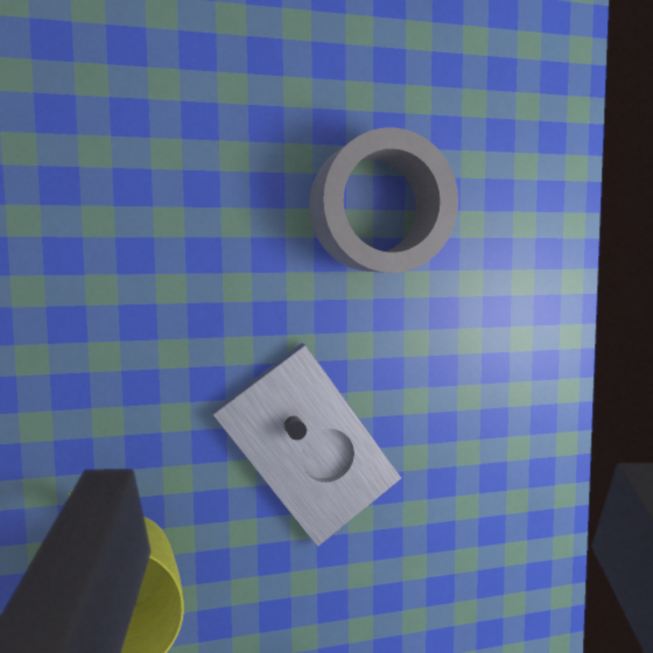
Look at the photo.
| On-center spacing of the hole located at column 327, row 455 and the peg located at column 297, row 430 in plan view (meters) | 0.040 |
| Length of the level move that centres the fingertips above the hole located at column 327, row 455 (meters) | 0.134 |
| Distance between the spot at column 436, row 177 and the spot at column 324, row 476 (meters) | 0.256 |
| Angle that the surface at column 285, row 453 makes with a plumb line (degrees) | 90 |
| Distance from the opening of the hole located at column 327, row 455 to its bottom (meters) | 0.010 |
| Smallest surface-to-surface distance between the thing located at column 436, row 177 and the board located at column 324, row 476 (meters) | 0.072 |
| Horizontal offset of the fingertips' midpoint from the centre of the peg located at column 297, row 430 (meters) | 0.095 |
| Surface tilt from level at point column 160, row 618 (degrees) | 83 |
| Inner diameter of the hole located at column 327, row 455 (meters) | 0.045 |
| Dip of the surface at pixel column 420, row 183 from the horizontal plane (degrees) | 90 |
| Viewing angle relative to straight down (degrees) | 15 |
